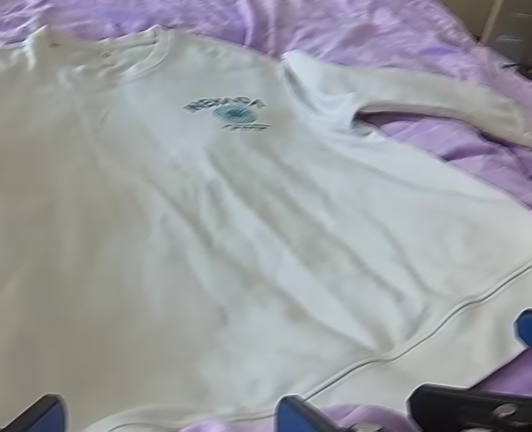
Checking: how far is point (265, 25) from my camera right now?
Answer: 78.3 centimeters
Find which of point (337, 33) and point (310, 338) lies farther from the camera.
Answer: point (337, 33)
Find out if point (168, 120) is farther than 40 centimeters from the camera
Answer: yes
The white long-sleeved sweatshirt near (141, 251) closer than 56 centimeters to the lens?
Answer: yes
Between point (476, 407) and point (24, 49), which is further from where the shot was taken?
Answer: point (24, 49)
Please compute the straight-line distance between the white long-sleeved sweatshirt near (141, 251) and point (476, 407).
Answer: 26.9 centimeters
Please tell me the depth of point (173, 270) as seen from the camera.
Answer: 35.5 centimeters
